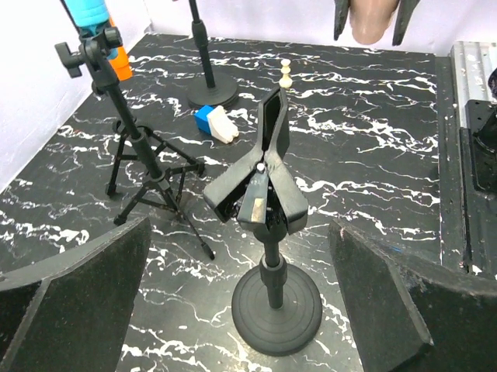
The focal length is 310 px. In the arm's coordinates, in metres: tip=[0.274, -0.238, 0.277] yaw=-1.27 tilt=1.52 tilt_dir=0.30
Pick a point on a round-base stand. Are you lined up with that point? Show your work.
Round-base stand: pixel (280, 332)
Spot straight below the gripper: (238, 225)
Offset right in the image ≈ 0.018 m
Offset up in the image ≈ 0.002 m
Image right, in the arm's axes = (cos(yaw), sin(yaw)) = (cos(-1.27), sin(-1.27)) = (0.296, -0.955)
Image up, in the arm's axes = (-sin(yaw), cos(yaw)) = (0.955, 0.296)
Move = offset right × image right + offset up × image up = 0.018 × (0.296, -0.955) + 0.002 × (0.955, 0.296) = (0.007, -0.017) m
Target = tip + move = (0.274, -0.238) + (0.007, -0.017) = (0.281, -0.255) m
Distance to move = √(0.007² + (-0.017)²) = 0.018 m
Lined up (within 0.02 m)? 0.018 < 0.02, so yes
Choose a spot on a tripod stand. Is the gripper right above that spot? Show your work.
Tripod stand: pixel (95, 48)
Spot straight below the gripper: (238, 225)
Offset right in the image ≈ -0.120 m
Offset up in the image ≈ 0.168 m
Image right, in the arm's axes = (cos(yaw), sin(yaw)) = (cos(-1.27), sin(-1.27)) = (0.296, -0.955)
Image up, in the arm's axes = (-sin(yaw), cos(yaw)) = (0.955, 0.296)
Move = offset right × image right + offset up × image up = -0.120 × (0.296, -0.955) + 0.168 × (0.955, 0.296) = (0.125, 0.164) m
Target = tip + move = (0.274, -0.238) + (0.125, 0.164) = (0.399, -0.074) m
Distance to move = √(0.125² + 0.164²) = 0.206 m
Lined up (within 0.02 m)? 0.206 ≥ 0.02, so no
